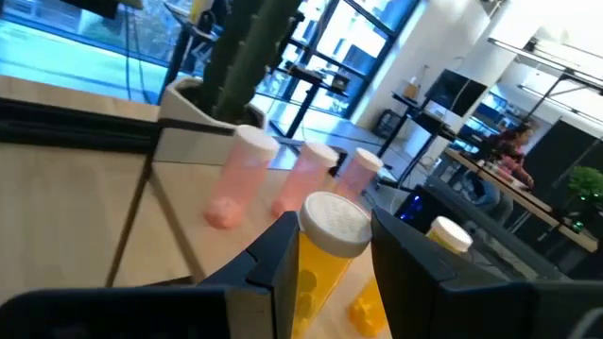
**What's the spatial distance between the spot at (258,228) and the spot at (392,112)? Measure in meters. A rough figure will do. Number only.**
5.0

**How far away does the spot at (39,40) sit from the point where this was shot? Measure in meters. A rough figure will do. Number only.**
2.5

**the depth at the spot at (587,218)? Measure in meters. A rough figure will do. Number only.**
2.1

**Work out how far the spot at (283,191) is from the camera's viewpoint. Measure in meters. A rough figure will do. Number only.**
0.2

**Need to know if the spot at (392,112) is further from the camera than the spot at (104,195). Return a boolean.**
true

